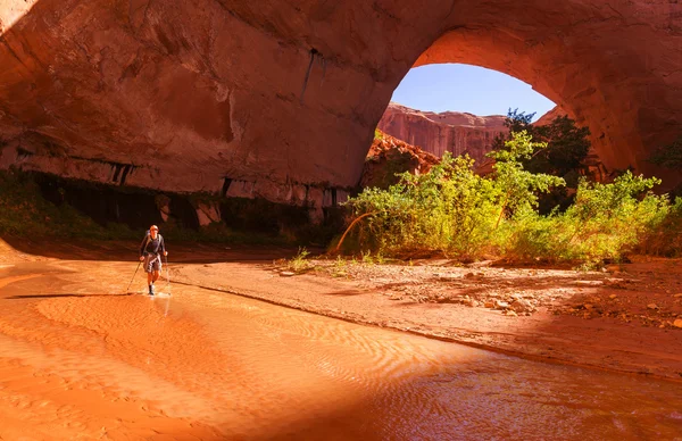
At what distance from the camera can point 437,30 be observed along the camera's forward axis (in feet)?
70.2

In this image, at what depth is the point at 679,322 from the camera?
413 cm

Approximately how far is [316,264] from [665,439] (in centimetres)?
804

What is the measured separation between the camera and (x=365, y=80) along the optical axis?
2017 cm

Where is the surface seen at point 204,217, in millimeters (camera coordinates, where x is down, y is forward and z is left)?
(-114, 17234, 5503)

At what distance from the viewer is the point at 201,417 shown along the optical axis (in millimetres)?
2328

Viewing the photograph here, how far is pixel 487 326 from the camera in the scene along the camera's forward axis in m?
4.50

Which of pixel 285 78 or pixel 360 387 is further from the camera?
pixel 285 78

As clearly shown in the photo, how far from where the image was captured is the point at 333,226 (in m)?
20.2

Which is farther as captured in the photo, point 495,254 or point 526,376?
point 495,254

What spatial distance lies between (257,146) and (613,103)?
18.0 meters

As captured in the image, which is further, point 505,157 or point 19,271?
point 505,157

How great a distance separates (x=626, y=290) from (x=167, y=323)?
567 centimetres

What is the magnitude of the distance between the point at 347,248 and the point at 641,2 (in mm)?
18015

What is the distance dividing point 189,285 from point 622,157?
2347 centimetres

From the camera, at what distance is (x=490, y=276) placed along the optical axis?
7.11 meters

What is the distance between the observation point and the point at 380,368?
336 cm

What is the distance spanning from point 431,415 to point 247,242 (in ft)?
52.0

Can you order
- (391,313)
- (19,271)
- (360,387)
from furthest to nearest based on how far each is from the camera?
1. (19,271)
2. (391,313)
3. (360,387)

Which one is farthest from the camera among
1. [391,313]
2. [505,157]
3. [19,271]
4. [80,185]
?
[80,185]

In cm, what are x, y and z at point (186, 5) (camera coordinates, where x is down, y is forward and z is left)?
(-721, 1436, 516)

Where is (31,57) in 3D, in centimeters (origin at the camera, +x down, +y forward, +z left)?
(-454, 1193, 861)

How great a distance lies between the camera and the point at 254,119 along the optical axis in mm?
17234
